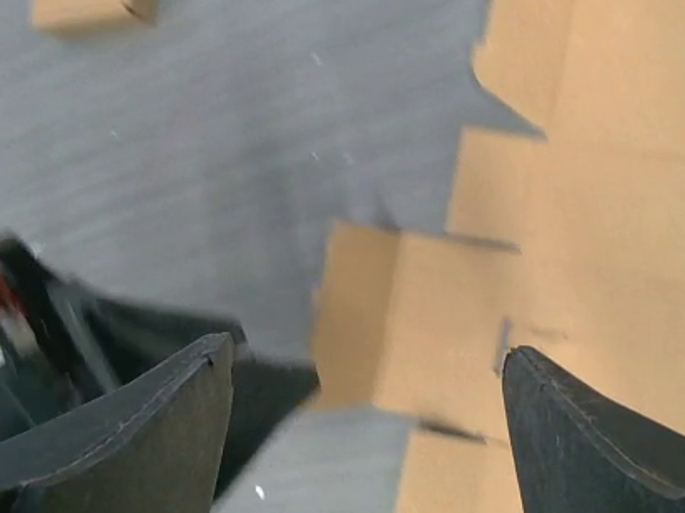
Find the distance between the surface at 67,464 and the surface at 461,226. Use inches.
11.3 inches
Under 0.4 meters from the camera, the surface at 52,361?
yep
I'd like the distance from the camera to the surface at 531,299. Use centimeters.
32.7 centimeters
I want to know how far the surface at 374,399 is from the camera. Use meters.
0.360 meters
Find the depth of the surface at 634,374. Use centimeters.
30.5 centimeters
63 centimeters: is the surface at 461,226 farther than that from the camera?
nope
